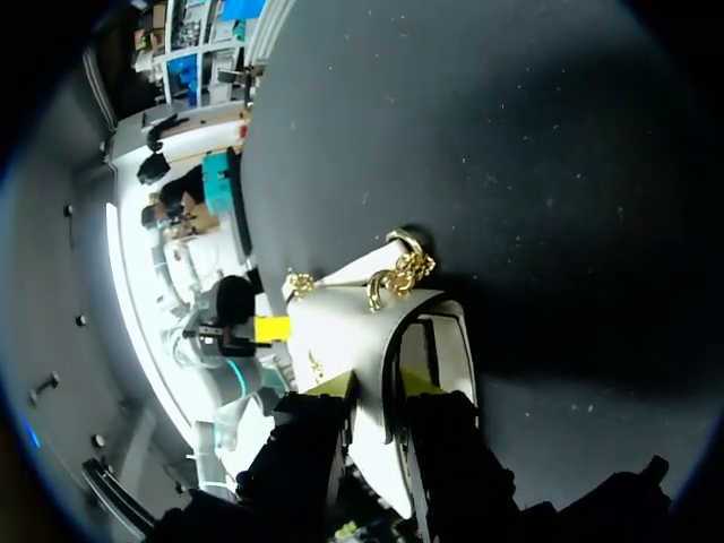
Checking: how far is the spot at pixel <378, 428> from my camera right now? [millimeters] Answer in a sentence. From the viewpoint of this photo, the spot at pixel <378, 428> is 93 millimeters away.
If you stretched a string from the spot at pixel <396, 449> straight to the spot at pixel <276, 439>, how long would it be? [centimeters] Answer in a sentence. The spot at pixel <276, 439> lies at a distance from the spot at pixel <396, 449> of about 5.7 centimeters.
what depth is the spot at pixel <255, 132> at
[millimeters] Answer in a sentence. The spot at pixel <255, 132> sits 364 millimeters from the camera.
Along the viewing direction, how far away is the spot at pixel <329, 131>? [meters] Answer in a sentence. The estimated depth of the spot at pixel <329, 131> from the camera is 0.153 meters.
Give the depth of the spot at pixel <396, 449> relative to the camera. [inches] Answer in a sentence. In camera coordinates, the spot at pixel <396, 449> has a depth of 3.5 inches.
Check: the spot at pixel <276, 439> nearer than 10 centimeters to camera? yes
